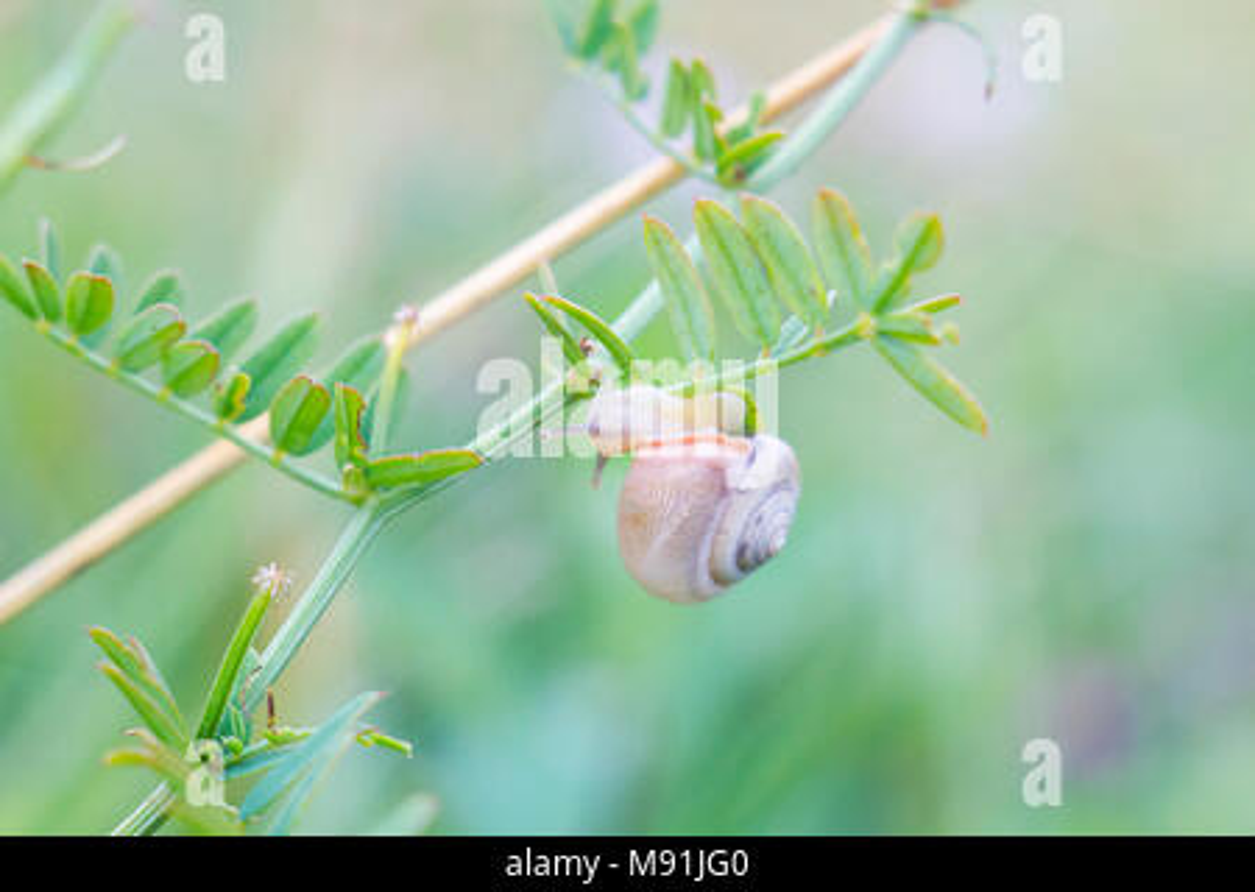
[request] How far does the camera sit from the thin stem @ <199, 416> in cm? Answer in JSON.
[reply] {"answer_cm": 13.3}
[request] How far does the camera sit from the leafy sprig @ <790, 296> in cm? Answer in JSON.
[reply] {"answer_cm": 13.6}
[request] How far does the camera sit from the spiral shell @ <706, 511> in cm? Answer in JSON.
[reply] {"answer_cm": 13.8}
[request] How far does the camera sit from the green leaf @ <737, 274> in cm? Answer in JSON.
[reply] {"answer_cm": 13.7}
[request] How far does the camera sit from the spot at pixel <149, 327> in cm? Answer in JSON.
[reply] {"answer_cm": 13.3}
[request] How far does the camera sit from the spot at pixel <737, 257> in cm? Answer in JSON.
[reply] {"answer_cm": 13.7}
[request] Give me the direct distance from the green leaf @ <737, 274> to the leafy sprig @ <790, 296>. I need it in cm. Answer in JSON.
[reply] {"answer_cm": 0.5}
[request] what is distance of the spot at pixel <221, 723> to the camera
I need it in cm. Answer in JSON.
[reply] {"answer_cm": 12.4}
